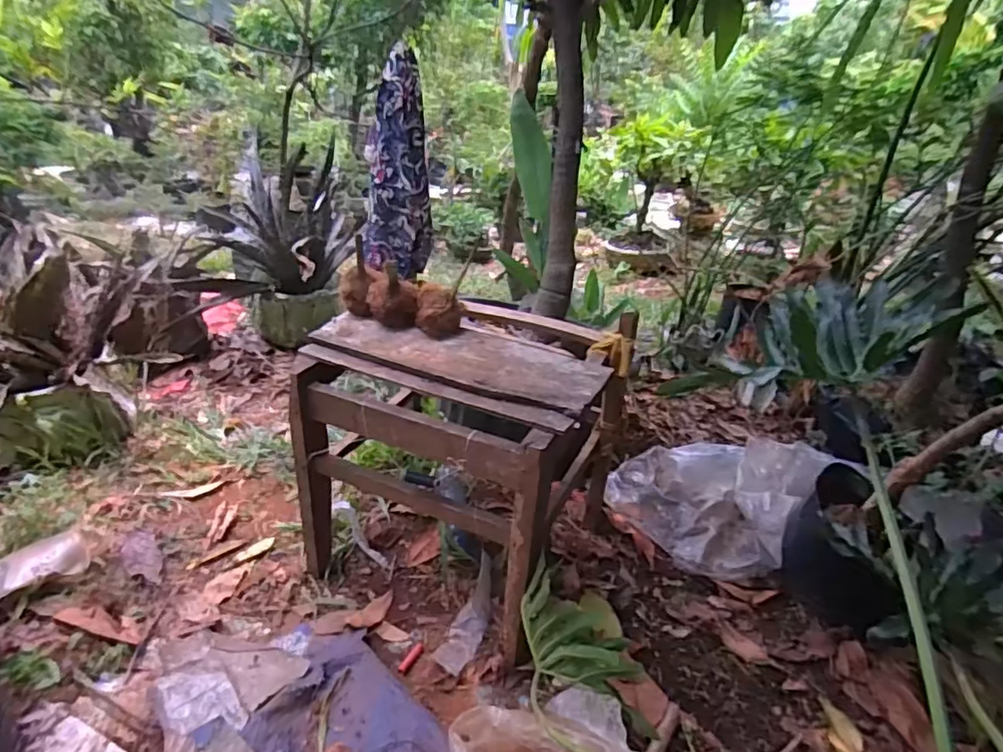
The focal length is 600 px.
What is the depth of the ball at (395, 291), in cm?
100.7
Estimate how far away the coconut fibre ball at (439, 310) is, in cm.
98.3
